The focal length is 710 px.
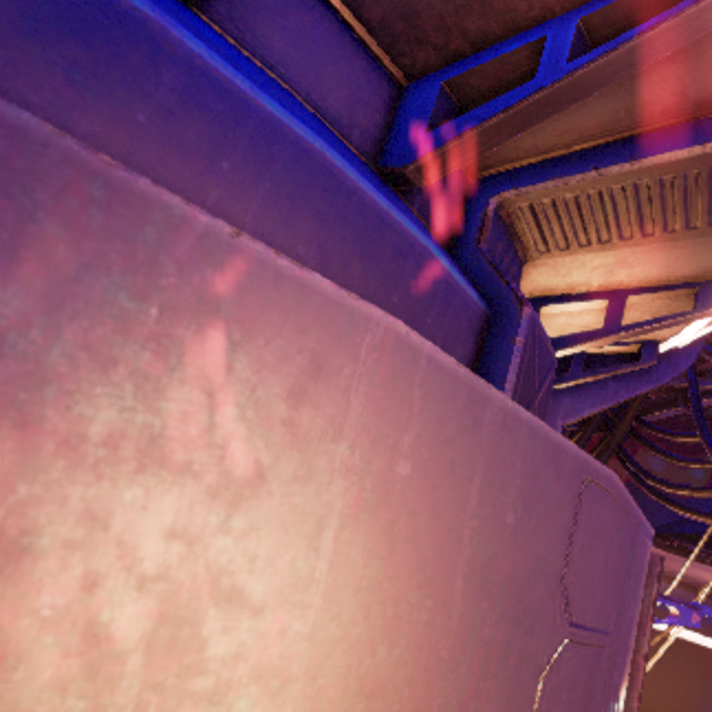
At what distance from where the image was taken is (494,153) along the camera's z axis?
1.92m

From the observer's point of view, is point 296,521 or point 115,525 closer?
point 115,525

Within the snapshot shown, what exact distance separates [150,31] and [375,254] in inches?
23.6

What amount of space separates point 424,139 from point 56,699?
1269 mm

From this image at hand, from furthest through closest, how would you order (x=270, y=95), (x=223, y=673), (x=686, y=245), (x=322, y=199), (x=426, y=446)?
(x=686, y=245) > (x=322, y=199) > (x=270, y=95) > (x=426, y=446) > (x=223, y=673)

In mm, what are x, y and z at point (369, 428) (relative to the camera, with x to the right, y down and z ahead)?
(16, 91, 957)

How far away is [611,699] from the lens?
6.37 ft

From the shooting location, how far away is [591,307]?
283cm

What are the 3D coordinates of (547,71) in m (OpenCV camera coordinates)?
(0.41, -0.61, 1.44)

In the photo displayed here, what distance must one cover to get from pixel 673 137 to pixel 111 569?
66.5 inches

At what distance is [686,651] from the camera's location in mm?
60473

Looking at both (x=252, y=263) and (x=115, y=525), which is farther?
(x=252, y=263)

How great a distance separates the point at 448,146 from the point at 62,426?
1099 mm

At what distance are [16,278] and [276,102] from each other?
66cm

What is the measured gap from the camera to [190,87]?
1074 mm

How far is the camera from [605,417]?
1276 cm

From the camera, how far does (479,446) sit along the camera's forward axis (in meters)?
1.16

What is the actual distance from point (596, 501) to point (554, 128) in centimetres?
95

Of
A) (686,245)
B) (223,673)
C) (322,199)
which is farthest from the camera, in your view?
(686,245)

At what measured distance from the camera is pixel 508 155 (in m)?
1.93

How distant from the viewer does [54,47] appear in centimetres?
94

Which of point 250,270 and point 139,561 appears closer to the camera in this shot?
point 139,561

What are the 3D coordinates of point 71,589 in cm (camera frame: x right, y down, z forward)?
(-29, 23, 74)
